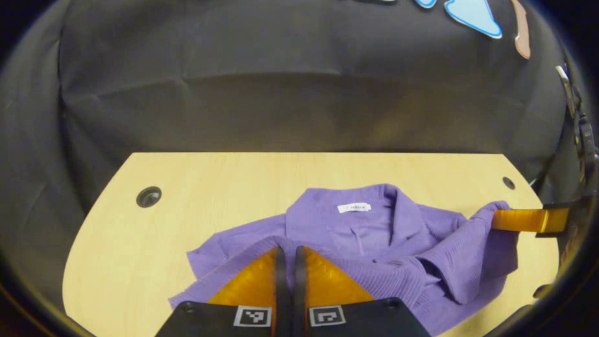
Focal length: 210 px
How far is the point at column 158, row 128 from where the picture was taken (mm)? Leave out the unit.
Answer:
416
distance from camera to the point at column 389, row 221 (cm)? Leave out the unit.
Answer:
27.7
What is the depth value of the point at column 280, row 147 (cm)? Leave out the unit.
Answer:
43.6
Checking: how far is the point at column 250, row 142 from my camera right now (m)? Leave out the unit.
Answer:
0.430
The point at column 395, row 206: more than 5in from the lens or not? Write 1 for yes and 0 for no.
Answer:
1
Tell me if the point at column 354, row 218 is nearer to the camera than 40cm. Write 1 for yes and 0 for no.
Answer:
1
